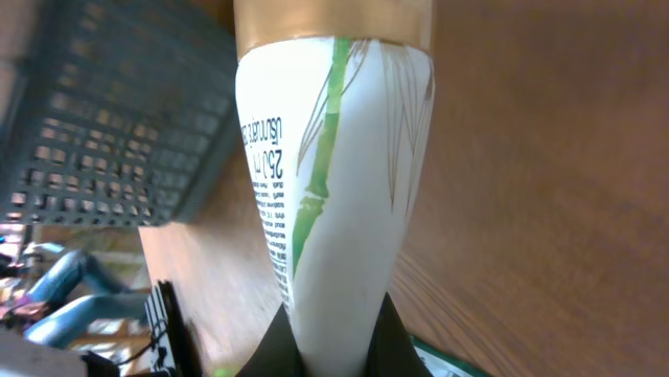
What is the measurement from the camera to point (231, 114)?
1.748 feet

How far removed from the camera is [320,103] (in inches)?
2.47

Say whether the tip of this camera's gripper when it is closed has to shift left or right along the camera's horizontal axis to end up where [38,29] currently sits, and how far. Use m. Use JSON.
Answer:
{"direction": "left", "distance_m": 0.305}

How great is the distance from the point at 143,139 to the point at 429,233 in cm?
41.2

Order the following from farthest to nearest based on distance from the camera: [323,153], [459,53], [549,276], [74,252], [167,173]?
[74,252] > [167,173] > [459,53] > [549,276] > [323,153]

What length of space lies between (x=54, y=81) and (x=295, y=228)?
0.461 m

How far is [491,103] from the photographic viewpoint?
282mm

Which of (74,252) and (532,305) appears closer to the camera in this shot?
(532,305)

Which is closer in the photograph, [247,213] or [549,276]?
[549,276]

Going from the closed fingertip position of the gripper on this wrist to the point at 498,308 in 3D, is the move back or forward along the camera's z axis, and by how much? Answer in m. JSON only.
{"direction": "forward", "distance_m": 0.148}

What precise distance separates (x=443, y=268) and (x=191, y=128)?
41.2cm

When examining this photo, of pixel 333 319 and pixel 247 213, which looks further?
pixel 247 213

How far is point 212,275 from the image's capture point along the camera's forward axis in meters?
0.521

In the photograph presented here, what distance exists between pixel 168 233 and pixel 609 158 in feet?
2.247

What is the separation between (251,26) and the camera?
0.228 feet

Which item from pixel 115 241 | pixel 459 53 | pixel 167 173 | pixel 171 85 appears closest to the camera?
pixel 459 53

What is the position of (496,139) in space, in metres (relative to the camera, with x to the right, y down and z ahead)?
(0.133, -0.038, 0.273)

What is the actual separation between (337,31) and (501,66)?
273 millimetres

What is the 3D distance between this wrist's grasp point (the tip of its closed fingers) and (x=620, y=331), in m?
0.204

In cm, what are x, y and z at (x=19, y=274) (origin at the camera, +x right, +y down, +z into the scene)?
(-159.4, 44.6, 171.7)

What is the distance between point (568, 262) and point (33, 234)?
8.317ft

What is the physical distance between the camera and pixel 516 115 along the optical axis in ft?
0.873

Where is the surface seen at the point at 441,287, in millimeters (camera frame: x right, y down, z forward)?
(89, 81, 275)

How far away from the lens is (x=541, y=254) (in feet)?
0.763

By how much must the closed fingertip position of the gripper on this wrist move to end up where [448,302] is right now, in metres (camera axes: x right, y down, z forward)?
(0.093, 0.056, 0.173)

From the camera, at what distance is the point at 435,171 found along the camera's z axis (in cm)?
30.4

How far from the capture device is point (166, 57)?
43.9 cm
